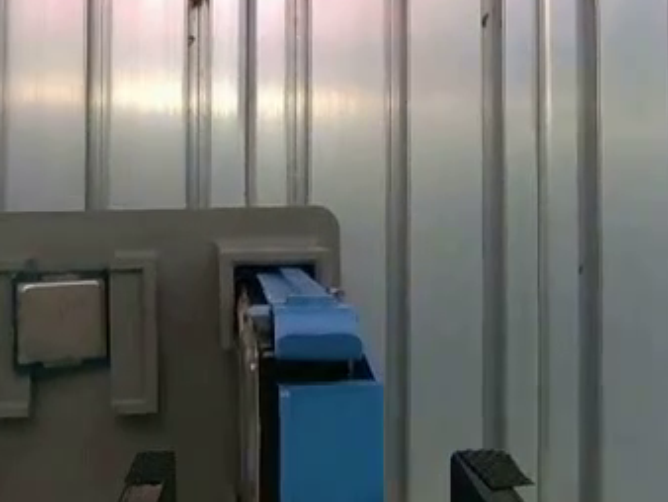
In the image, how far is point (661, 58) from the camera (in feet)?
1.090

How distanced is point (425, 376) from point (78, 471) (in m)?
0.141

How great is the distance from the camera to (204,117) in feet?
1.019

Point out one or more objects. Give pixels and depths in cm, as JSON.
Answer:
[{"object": "disk", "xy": [313, 410], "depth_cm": 15.6}, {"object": "processor chip", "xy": [60, 319], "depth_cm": 28.7}]

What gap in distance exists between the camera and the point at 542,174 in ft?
1.083

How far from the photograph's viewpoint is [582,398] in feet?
1.111

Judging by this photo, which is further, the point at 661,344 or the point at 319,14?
the point at 661,344

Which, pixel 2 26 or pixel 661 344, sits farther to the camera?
pixel 661 344

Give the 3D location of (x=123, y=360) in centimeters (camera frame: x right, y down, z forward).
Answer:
(-7.9, 4.1, 29.3)

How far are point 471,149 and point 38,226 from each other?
17.4 centimetres

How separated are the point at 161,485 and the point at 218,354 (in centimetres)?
17.2

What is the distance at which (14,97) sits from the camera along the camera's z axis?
296mm

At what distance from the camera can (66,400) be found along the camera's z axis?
0.975 feet

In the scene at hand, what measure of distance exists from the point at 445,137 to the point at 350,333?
18.3 centimetres

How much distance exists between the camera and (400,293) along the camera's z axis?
0.324 meters

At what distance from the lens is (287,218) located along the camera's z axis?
30.7 cm

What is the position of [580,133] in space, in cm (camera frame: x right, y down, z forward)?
(10.2, -4.9, 33.2)

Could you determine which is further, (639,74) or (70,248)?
(639,74)
